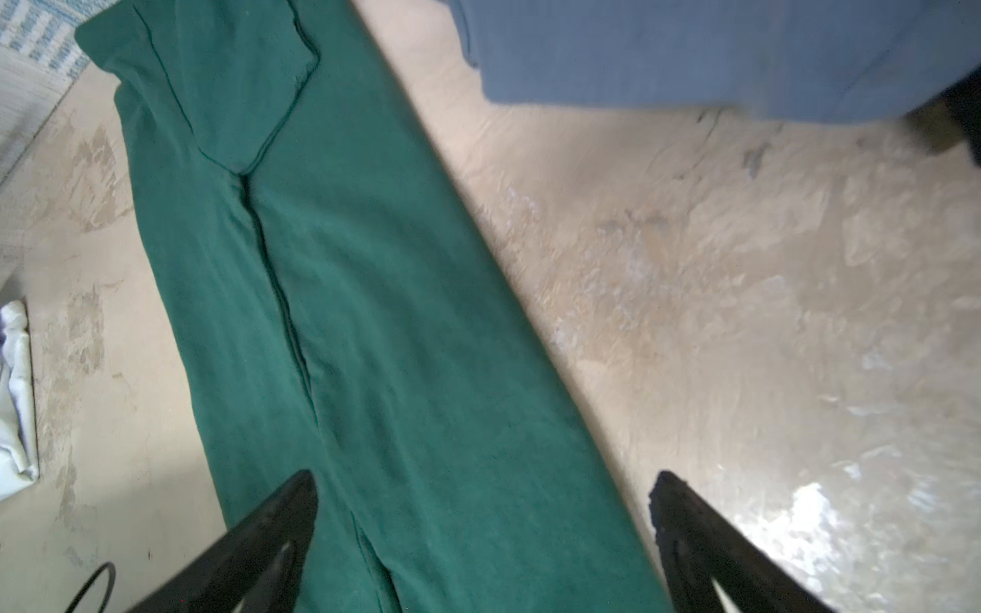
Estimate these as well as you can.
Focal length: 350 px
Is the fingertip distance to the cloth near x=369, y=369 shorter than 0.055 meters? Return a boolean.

False

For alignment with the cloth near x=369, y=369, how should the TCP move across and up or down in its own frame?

0.062 meters left; 0.030 meters down

